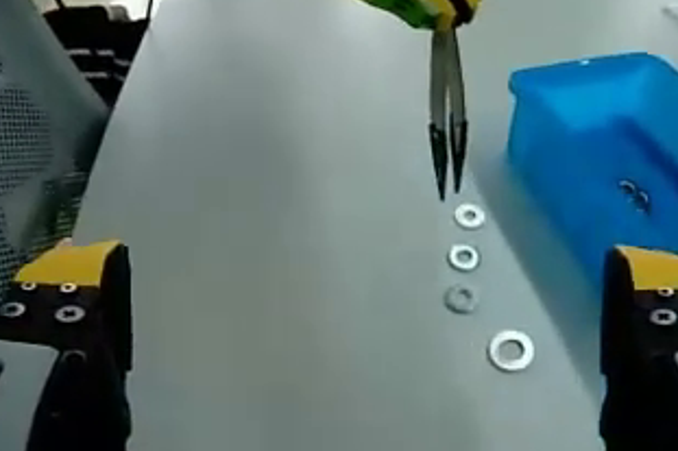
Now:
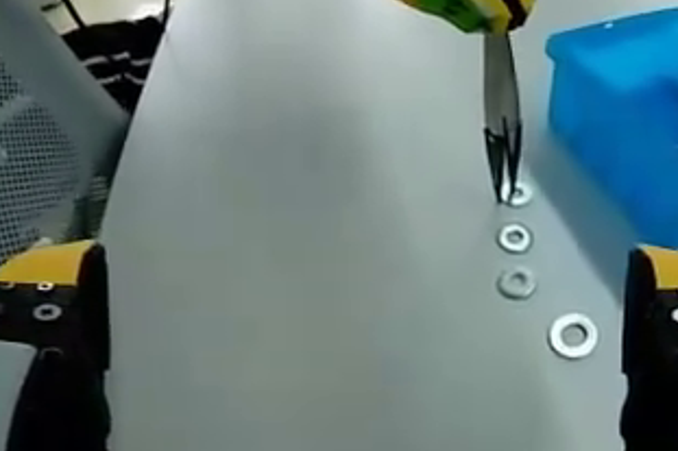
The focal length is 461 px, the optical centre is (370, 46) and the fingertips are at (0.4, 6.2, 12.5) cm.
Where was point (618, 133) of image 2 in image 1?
[572, 169]
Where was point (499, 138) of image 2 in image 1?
[444, 134]
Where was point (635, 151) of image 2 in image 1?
[587, 187]
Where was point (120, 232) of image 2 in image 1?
[94, 217]
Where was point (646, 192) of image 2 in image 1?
[593, 226]
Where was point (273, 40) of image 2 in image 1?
[248, 40]
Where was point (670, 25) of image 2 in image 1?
[632, 69]
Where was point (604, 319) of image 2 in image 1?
[542, 337]
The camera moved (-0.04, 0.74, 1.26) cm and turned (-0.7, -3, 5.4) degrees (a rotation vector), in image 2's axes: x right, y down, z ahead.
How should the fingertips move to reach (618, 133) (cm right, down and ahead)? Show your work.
Match in image 1: (572, 169)
Lens distortion: large, but it has little effect on this depth
Corrected for the turn = (572, 169) rotated by (0.7, 3, -5.4) degrees = (612, 145)
Shift in y = 145 - 133 = 12 px
Pixels from centre = 145 - 46 = 99 px
Depth = (focal length · move down - pixels from centre · move ahead) / shift = (461 · 0.74 - 99 · 1.26) / 12 = (341.14 - 124.74) / 12 = 216.4 / 12 = 18.0 cm
Right of the camera ≈ 10.9 cm
Down from the camera ≈ 3.9 cm
Offset = (right, down, depth) - fingertips = (10.9, 3.9, 18.0) - (0.4, 6.2, 12.5) = (10.5, -2.3, 5.5) cm
Would the fingertips close on that exact spot? no
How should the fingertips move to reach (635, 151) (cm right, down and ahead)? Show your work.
Match in image 1: (587, 187)
Lens distortion: large, but it has little effect on this depth
Corrected for the turn = (587, 187) rotated by (0.7, 3, -5.4) degrees = (629, 162)
Shift in y = 162 - 151 = 11 px
Pixels from centre = 162 - 46 = 116 px
Depth = (focal length · move down - pixels from centre · move ahead) / shift = (461 · 0.74 - 116 · 1.26) / 11 = (341.14 - 146.16) / 11 = 194.98 / 11 = 17.7 cm
Right of the camera ≈ 11.8 cm
Down from the camera ≈ 4.7 cm
Offset = (right, down, depth) - fingertips = (11.8, 4.7, 17.7) - (0.4, 6.2, 12.5) = (11.4, -1.5, 5.2) cm
Would the fingertips close on that exact spot? no
